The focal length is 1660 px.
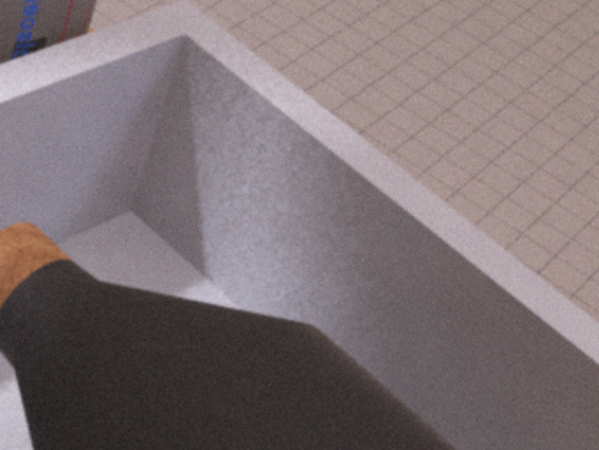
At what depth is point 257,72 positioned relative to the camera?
491 mm

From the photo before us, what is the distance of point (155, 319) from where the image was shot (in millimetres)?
396

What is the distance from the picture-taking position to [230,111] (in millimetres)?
494

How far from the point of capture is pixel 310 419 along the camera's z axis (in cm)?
37.0

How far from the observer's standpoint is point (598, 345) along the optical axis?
0.443 meters

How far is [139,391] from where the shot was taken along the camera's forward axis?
14.82 inches
